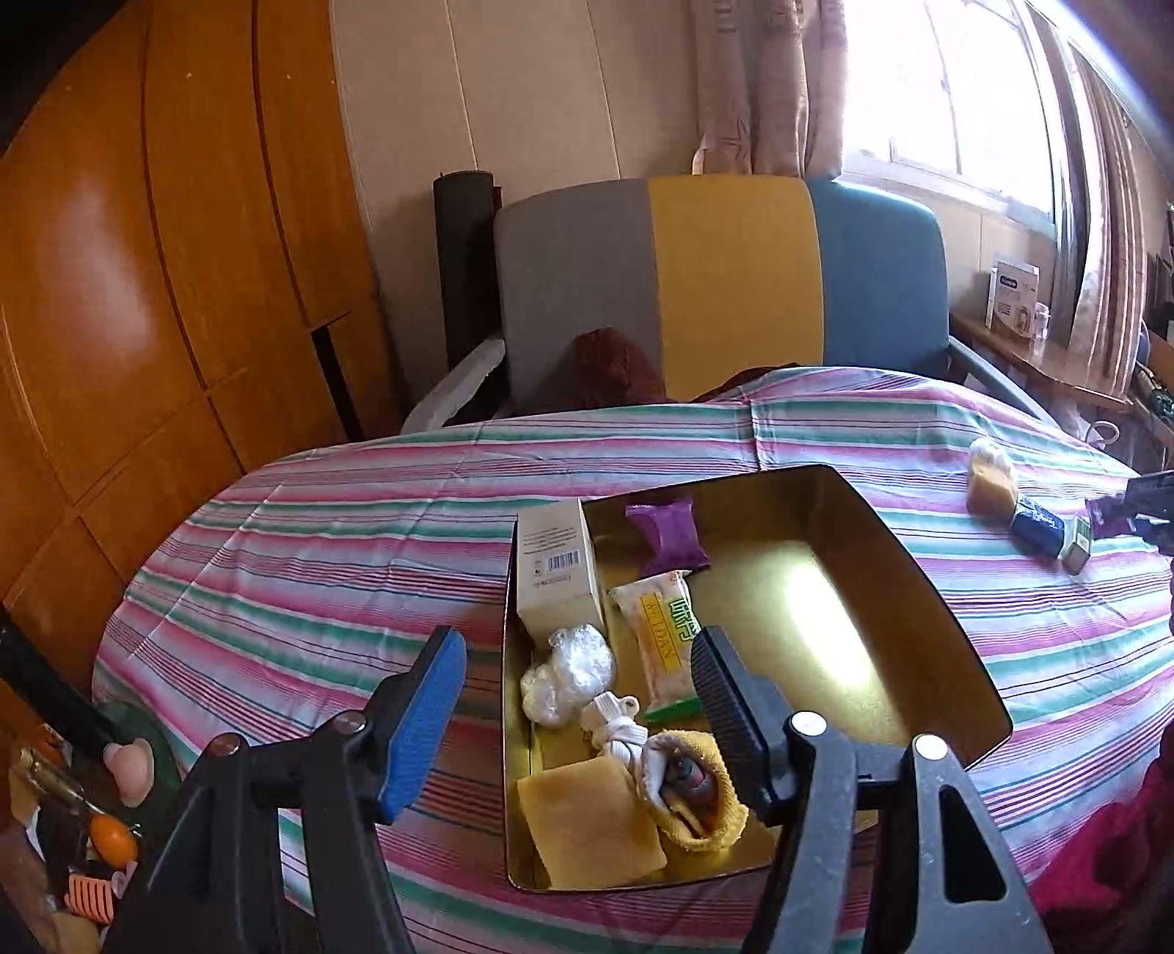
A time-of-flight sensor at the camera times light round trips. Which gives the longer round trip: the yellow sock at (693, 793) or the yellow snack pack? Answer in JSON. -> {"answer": "the yellow snack pack"}
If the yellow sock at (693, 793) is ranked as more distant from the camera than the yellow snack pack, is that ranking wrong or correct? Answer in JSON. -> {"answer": "wrong"}
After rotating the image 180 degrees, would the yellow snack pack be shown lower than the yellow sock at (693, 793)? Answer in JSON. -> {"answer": "yes"}
